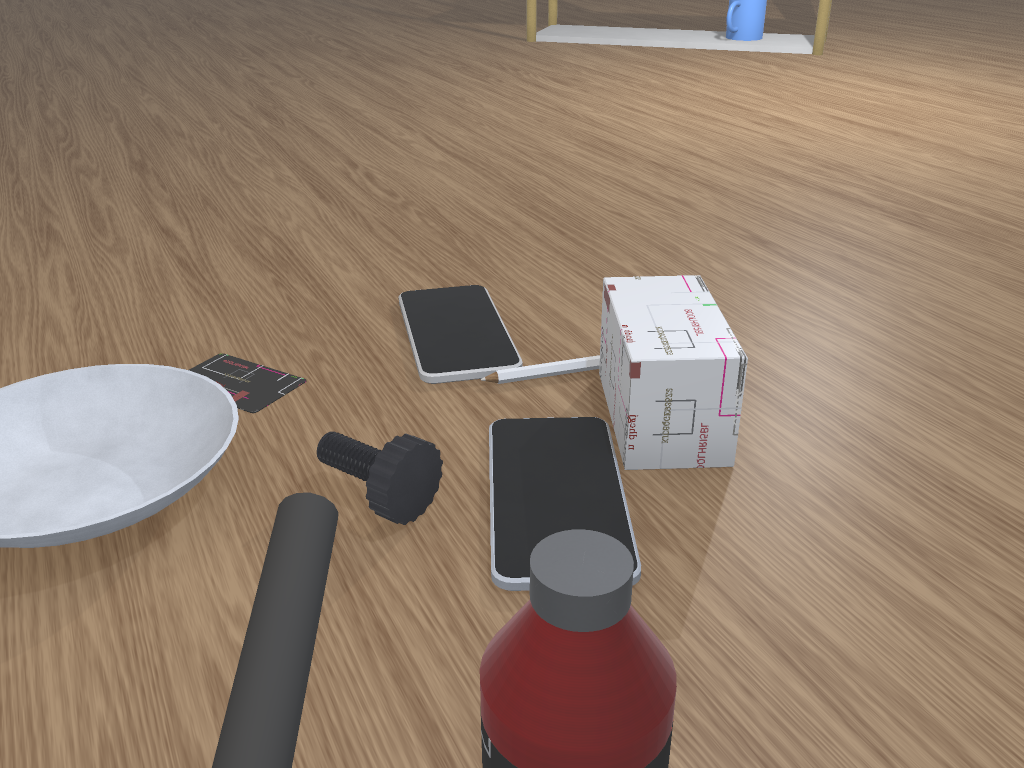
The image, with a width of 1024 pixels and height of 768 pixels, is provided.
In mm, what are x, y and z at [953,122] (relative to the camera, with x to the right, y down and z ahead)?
(624, -370, 1328)

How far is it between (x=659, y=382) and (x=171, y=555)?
284 mm

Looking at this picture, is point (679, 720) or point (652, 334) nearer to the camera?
point (679, 720)

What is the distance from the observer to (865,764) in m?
0.380

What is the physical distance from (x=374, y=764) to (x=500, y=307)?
1.493 ft

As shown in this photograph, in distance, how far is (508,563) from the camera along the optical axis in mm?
479

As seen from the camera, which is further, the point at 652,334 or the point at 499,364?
the point at 499,364

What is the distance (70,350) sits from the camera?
28.10 inches

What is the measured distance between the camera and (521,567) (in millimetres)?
476

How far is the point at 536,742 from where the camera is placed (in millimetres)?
269

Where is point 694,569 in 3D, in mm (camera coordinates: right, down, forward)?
(95, 96, 487)

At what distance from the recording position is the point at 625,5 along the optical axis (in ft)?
8.122

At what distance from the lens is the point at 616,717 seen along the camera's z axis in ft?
0.878

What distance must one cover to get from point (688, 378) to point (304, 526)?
0.281m

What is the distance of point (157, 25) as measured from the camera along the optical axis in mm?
2211

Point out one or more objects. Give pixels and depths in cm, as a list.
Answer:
- bolt [388,472]: 49.6 cm
- bottle [577,667]: 26.7 cm

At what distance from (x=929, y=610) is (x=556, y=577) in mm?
278
